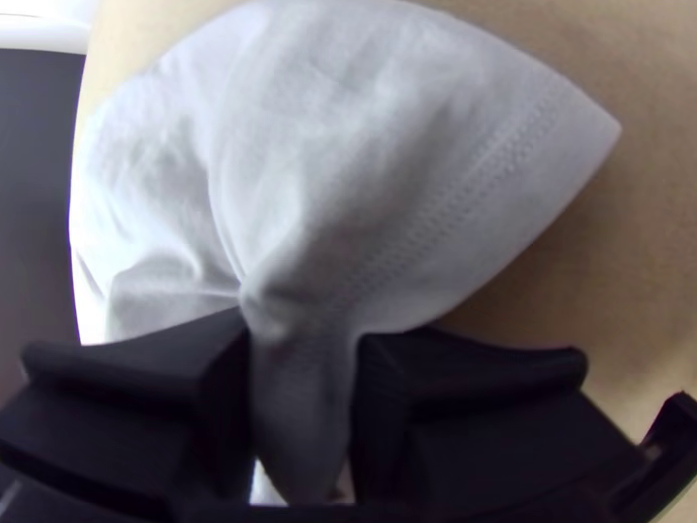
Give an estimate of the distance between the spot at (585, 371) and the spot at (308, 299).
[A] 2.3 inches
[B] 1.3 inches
[A]
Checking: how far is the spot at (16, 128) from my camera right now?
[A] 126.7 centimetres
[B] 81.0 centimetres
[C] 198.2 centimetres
[B]
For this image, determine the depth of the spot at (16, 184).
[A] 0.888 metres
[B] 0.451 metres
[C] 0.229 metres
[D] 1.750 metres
[A]
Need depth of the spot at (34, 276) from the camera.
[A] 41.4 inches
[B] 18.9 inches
[A]
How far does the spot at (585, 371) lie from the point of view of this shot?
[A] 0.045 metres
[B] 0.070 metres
[A]
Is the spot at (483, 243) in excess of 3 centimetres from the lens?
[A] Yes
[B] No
[A]
